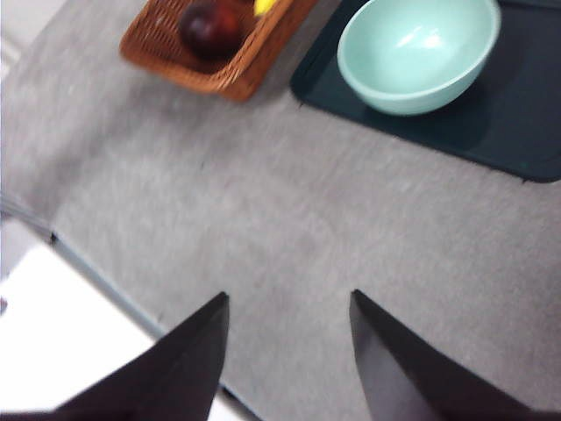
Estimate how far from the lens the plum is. 42.1 cm.
